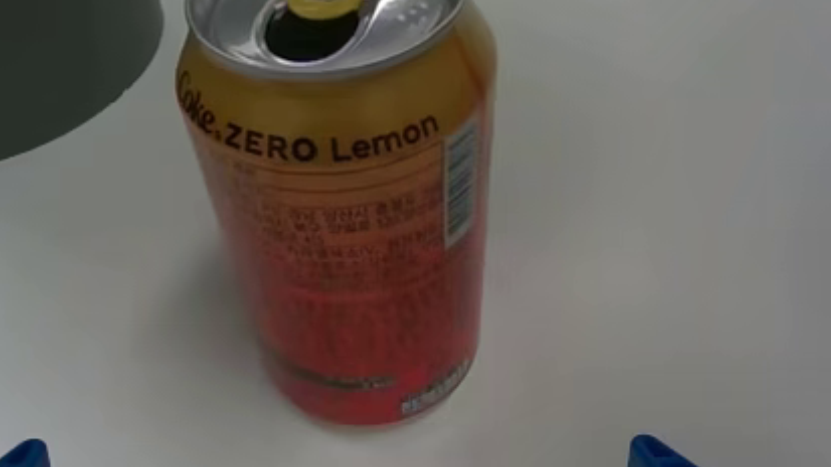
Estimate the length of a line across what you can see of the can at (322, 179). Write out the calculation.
Actual size ≈ 6.1 cm
Edge pixels: (217, 215), (492, 123)
Apparent size = sqrt((492 - 217)^2 + (215 - 123)^2) = 290 px
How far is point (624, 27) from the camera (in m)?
0.340
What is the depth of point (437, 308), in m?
0.188
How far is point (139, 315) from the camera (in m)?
0.260
